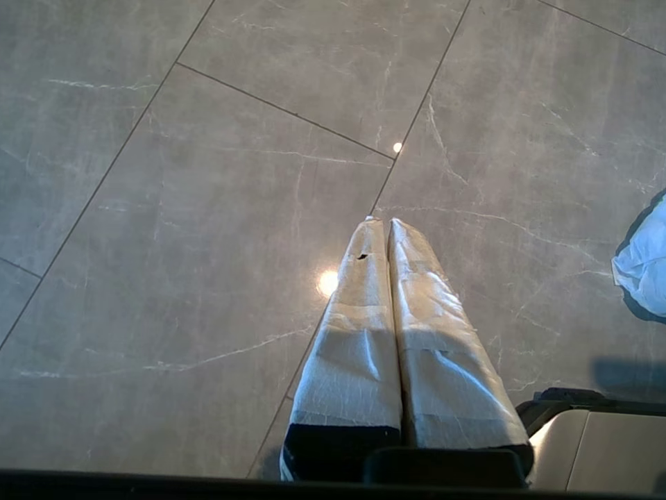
How far does the camera sit from the point at (235, 261), in centimetres? A rough figure will do.

I'd say 73 centimetres.

Please report the distance between the lens and the point at (634, 346). (in centimetres) A rough figure will do.

Somewhere near 72 centimetres.

Ranking the point at (89, 154) and the point at (571, 427) by distance from the camera, which comes out farther?

I think the point at (89, 154).

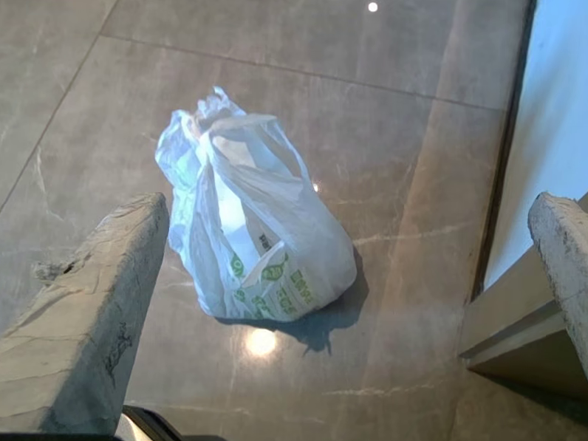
How far does the camera sit from the point at (450, 247), in centimetres? A rough figure will do.

I'd say 77 centimetres.

Please report the distance between the lens and the point at (535, 292). (in centimetres) A rough figure will do.

Somewhere near 42 centimetres.

Ranking the point at (205, 373) and the point at (320, 4) by distance from the camera, which comes out farther?

I think the point at (320, 4).

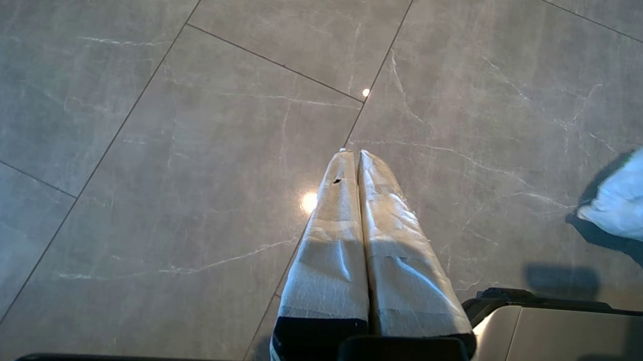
How far does the camera sit from the point at (93, 223), in centimetres? A rough figure will do.

I'd say 70 centimetres.

Please report the distance between the lens and the point at (48, 191). (in centimetres) A rough figure will do.

Somewhere near 71 centimetres.

